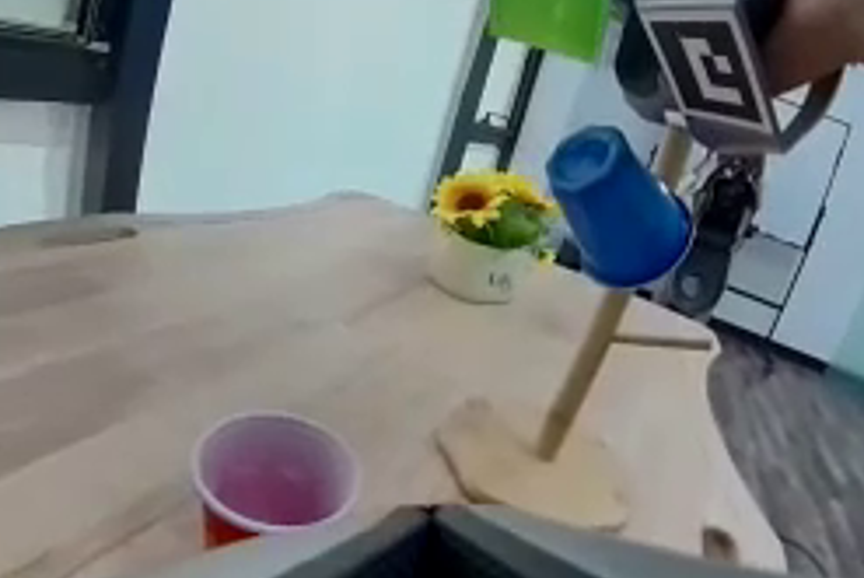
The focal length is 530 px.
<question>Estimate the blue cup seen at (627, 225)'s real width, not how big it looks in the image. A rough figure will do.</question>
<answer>Maybe 5 cm.</answer>
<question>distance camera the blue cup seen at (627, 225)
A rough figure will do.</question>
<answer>It's about 27 cm away.</answer>
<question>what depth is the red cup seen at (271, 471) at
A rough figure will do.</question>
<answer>About 25 cm.</answer>
